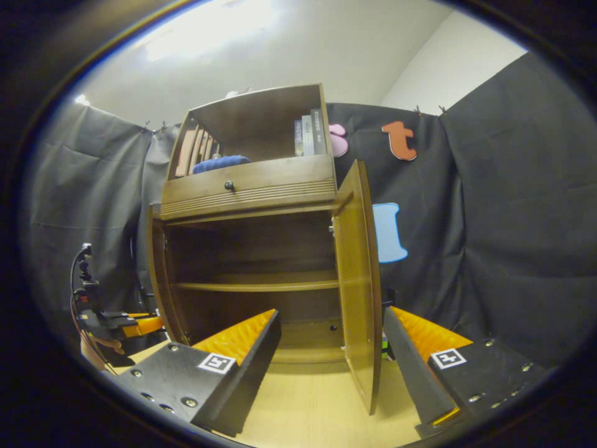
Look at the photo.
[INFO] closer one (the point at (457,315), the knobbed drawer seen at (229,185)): The knobbed drawer seen at (229,185)
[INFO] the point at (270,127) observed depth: 0.86 metres
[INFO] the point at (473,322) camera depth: 0.63 metres
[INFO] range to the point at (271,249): 0.88 metres
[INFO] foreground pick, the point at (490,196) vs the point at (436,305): The point at (490,196)
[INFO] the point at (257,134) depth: 0.90 metres
